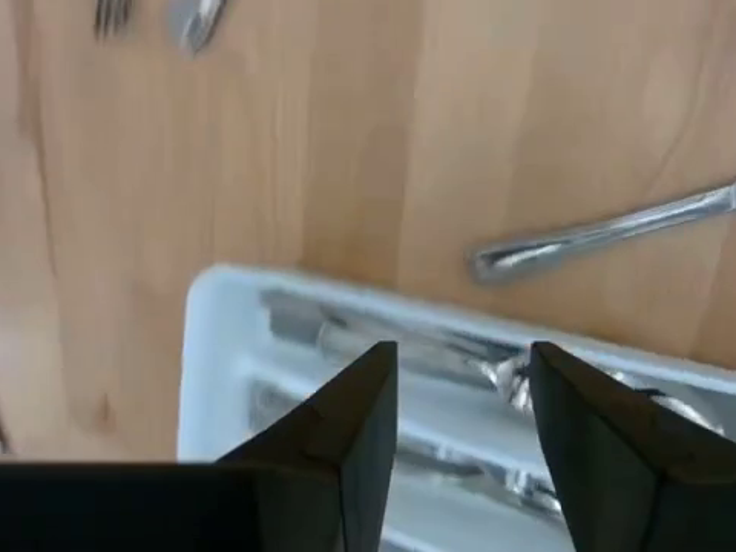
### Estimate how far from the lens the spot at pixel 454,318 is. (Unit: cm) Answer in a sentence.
It's about 22.6 cm away.

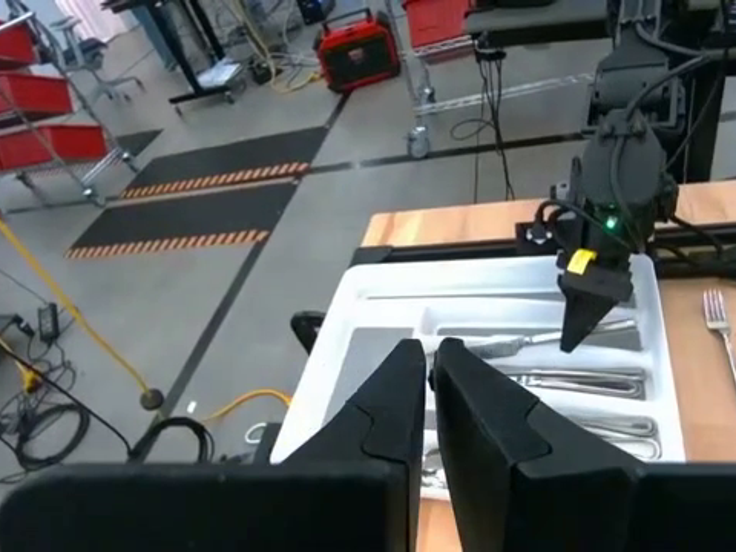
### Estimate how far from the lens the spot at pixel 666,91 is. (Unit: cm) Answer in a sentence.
It's about 43.0 cm away.

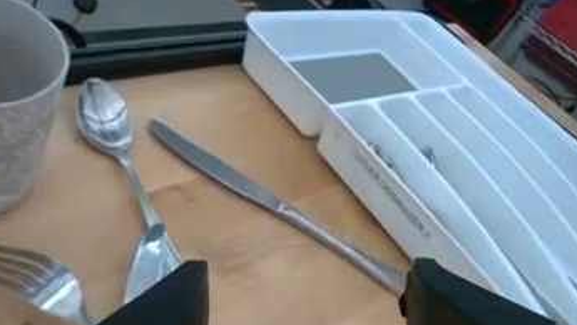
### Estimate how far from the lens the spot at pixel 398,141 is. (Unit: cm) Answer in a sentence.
It's about 47.0 cm away.

